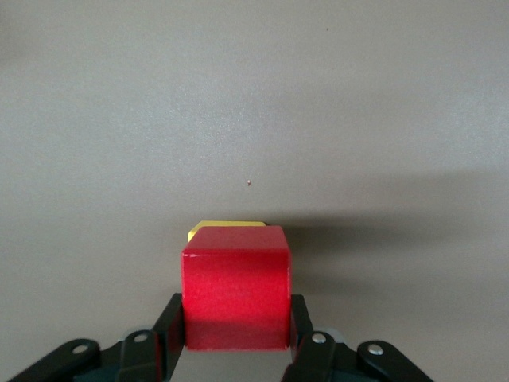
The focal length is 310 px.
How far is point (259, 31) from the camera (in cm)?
22.2
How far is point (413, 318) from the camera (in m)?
0.243
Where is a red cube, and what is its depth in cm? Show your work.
Location: (237, 296)
Opposite edges: (181, 286), (291, 286)
Span in the image = 291 - 181 = 110 px
Real span ~ 4.9 cm
Depth = focal length * real span / span in the image = 310 * 4.9 / 110 = 13.8 cm
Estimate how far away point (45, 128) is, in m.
0.226
